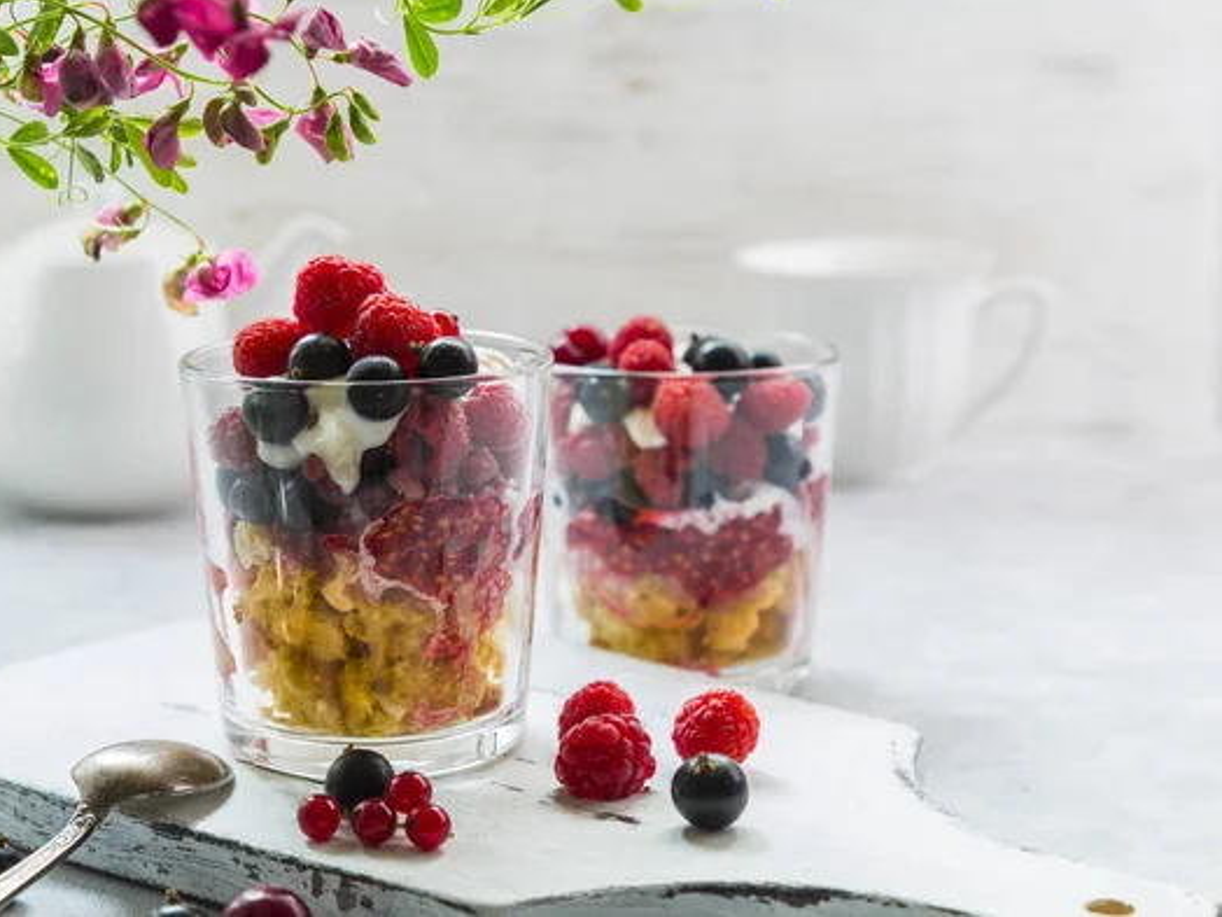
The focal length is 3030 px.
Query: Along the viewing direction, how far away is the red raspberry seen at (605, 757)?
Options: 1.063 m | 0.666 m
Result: 0.666 m
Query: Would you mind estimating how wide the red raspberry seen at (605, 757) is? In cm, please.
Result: 2.2 cm
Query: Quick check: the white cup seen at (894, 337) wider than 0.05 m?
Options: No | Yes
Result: Yes
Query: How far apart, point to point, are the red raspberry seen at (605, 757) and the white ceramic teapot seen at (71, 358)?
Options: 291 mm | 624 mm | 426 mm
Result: 426 mm
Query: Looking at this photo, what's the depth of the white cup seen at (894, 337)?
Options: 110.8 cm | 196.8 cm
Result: 110.8 cm
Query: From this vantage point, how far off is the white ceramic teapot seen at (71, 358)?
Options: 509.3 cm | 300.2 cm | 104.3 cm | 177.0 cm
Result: 104.3 cm
